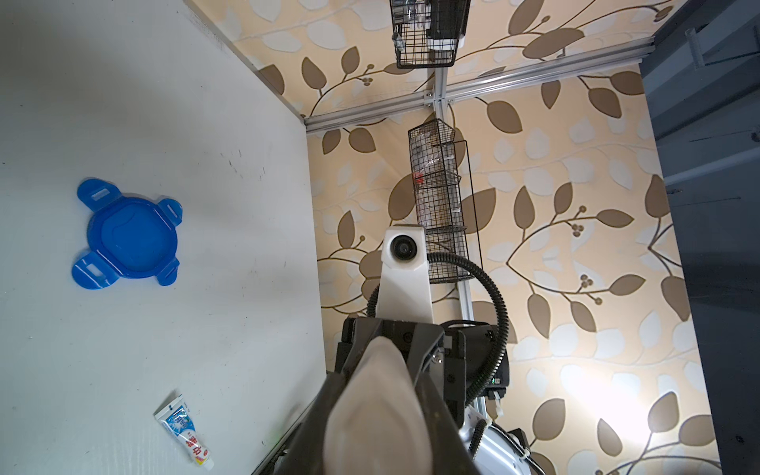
what's the forward distance to the blue lid at (128, 234) from the fingertips along the gripper's axis
[A] 2.2 inches
[B] 4.1 inches
[C] 14.5 inches
[D] 7.7 inches

D

sideways offset the blue lid at (128, 234) vs gripper
[A] 10.7 inches to the left
[B] 10.7 inches to the right

A

